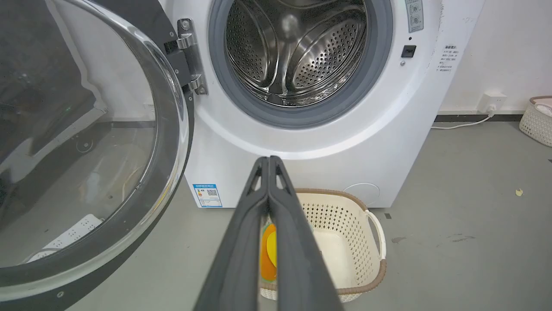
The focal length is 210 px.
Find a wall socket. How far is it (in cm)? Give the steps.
Pixel: (491, 98)
Endpoints: (487, 113), (496, 93)
Size in the image = √((496 - 487)² + (113 - 93)²) = 22 px
Actual size ≈ 9.9 cm
Depth = focal length · actual size / size in the image = 210 · 9.9 / 22 = 94.5 cm
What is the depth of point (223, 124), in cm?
50.2
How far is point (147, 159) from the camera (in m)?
0.35
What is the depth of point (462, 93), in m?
0.97
